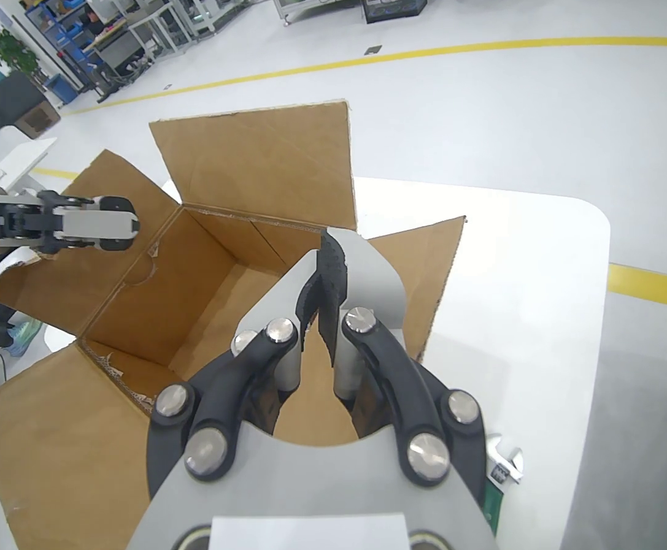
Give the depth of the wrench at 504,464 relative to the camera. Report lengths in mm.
about 297 mm
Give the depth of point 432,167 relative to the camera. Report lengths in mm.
about 1337 mm
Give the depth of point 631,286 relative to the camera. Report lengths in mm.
about 839 mm
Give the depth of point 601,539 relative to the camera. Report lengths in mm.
about 623 mm
